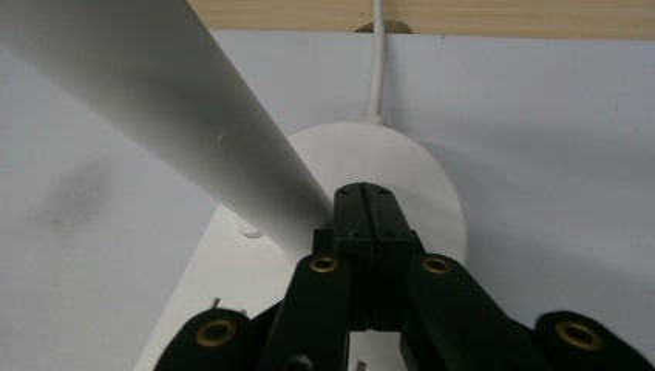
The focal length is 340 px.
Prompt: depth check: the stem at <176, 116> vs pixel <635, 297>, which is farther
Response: Pixel <635, 297>.

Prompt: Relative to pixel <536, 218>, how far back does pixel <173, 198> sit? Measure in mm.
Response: 69 mm.

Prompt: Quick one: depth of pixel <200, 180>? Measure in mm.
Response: 68 mm.

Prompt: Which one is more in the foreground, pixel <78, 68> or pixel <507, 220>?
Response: Pixel <78, 68>.

